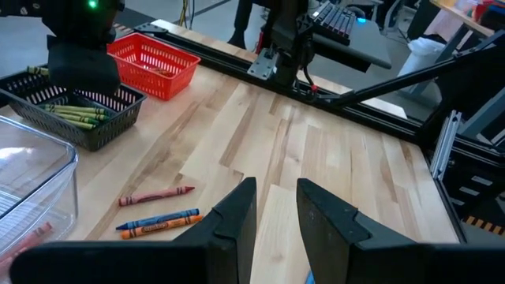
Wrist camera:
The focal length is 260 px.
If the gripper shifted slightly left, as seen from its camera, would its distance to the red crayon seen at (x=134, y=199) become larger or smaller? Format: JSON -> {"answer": "smaller"}
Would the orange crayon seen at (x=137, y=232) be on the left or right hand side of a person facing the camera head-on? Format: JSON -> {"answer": "right"}
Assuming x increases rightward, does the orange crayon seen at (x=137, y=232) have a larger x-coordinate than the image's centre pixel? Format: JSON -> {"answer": "no"}
